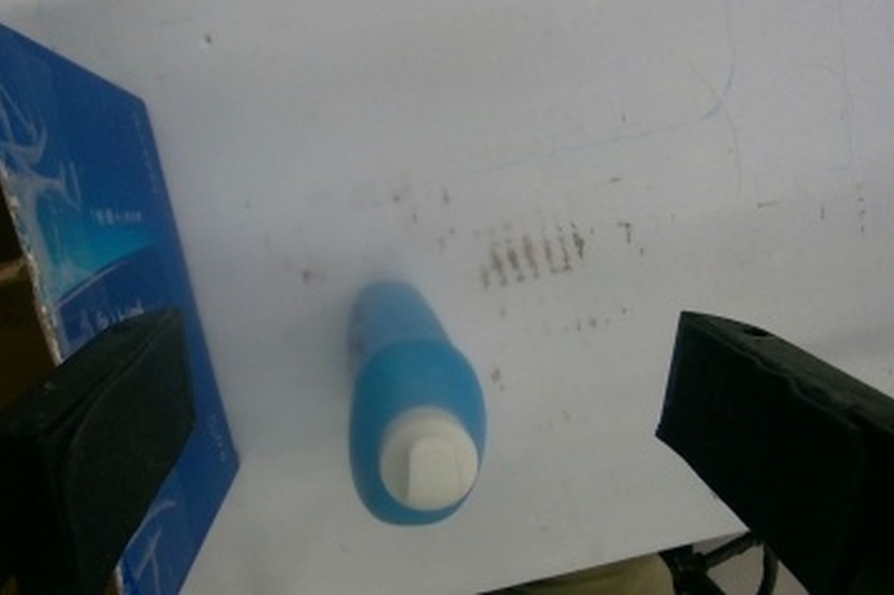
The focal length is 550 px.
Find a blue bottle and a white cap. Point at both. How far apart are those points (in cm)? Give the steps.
Blue bottle: pixel (418, 418), depth ≈ 18.1 cm
White cap: pixel (428, 455), depth ≈ 17.1 cm
Difference in the image plane ≈ 1.0 cm
Depth difference = 18.1 - 17.1 = 1.0 cm
Distance = √(difference in the image plane² + depth difference²) = √(1.0² + 1.0²) = 1.4 cm
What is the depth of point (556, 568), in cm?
40.1
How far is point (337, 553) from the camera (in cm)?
38.9
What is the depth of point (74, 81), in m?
0.244
